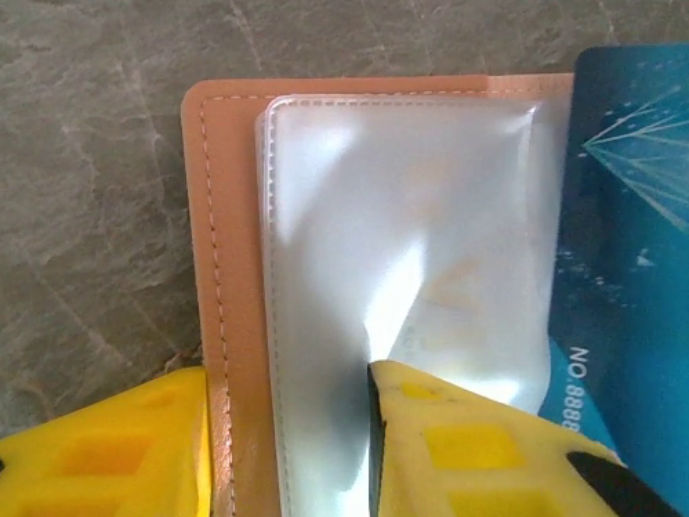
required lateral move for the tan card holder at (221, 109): left
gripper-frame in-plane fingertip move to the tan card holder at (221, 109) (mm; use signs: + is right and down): (-13, -44)
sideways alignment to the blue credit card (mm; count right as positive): 60
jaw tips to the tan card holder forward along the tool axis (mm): 22
